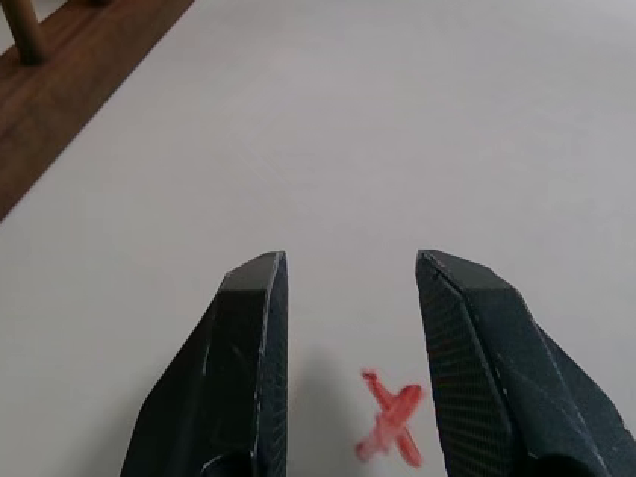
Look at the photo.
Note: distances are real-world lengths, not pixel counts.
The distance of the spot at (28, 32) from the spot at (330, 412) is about 5.2 inches.
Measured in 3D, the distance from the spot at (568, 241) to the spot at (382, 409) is 2.7 inches.
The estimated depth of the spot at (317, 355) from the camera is 4.9 inches.
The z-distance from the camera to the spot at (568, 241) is 5.9 inches.
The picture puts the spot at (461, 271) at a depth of 3.4 inches.
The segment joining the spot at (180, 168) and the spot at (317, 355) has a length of 2.8 inches.
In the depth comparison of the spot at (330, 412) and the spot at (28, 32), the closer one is the spot at (330, 412).
